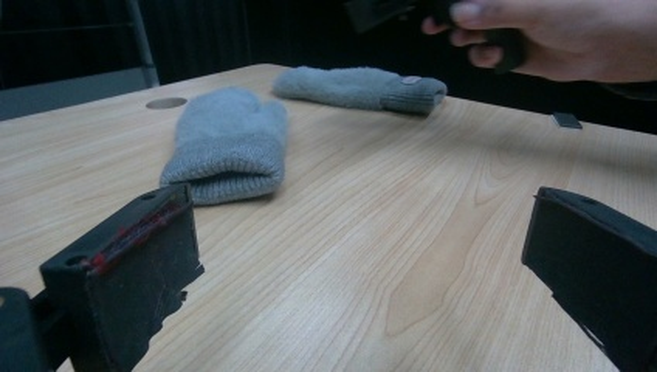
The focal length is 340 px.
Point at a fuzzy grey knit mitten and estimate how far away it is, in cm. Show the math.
Position in the image: (231, 130)
Edge pixels: (175, 146), (285, 146)
Apparent size = 285 - 175 = 110 px
Real size ≈ 8.2 cm
Depth = focal length * real size / apparent size = 340 * 8.2 / 110 = 25.3 cm
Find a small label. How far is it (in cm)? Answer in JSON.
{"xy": [409, 81], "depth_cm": 39.1}
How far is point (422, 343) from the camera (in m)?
0.14
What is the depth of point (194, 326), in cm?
15.0
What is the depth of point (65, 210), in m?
0.23
